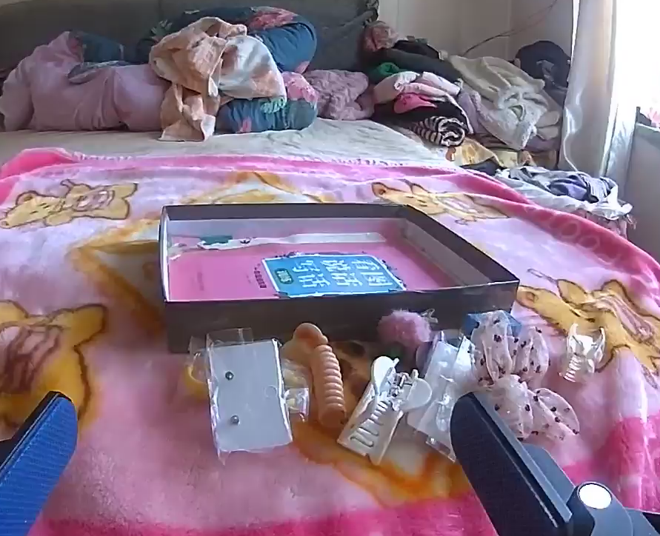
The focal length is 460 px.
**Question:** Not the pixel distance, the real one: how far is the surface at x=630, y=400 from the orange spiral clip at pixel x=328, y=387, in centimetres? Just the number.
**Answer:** 23.2

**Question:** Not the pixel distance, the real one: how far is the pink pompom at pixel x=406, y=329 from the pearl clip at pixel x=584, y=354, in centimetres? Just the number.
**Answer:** 15.3

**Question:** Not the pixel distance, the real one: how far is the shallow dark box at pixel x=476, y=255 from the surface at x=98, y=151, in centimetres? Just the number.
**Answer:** 95.7

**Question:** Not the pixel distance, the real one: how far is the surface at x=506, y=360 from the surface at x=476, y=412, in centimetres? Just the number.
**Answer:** 19.9

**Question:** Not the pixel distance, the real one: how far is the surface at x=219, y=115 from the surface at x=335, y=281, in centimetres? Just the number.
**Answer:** 104.2

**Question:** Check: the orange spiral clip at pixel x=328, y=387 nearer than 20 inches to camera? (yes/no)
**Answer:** yes

